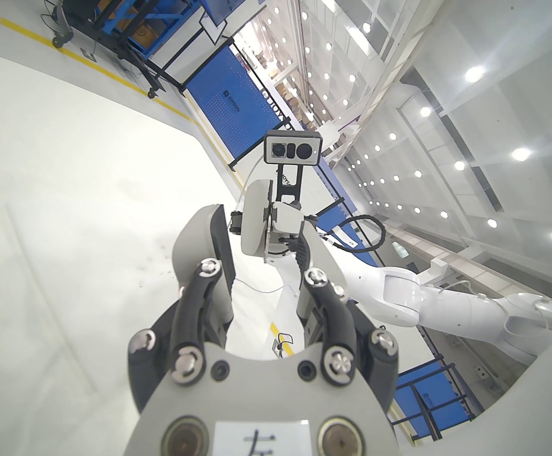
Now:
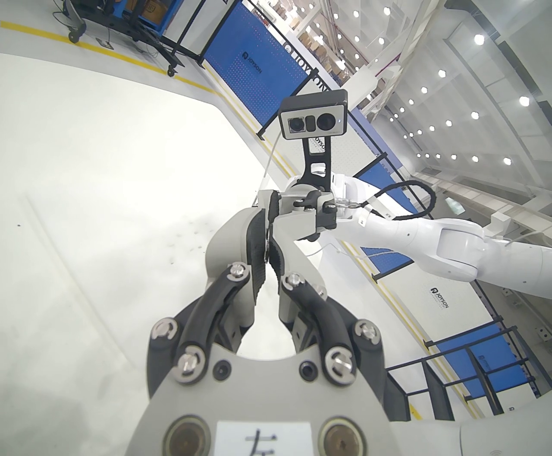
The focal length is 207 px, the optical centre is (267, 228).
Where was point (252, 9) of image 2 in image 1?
[236, 54]
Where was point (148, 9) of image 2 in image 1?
[139, 33]
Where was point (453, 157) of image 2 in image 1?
[399, 207]
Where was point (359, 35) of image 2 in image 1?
[327, 94]
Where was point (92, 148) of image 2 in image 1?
[75, 165]
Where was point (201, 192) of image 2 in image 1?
[174, 218]
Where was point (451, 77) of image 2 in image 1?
[400, 140]
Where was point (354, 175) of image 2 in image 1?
[316, 214]
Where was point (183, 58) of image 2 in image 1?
[165, 84]
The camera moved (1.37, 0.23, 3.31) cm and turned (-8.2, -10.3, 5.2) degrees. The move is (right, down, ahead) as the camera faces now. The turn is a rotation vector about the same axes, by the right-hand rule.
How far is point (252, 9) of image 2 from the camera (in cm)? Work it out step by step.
Same point in image 1: (236, 54)
Lens distortion: too large to triangulate
Depth by eye ≈ 260.0 cm
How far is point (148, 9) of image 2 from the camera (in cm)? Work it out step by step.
Same point in image 1: (139, 33)
Lens distortion: too large to triangulate
Depth by eye ≈ 209.5 cm
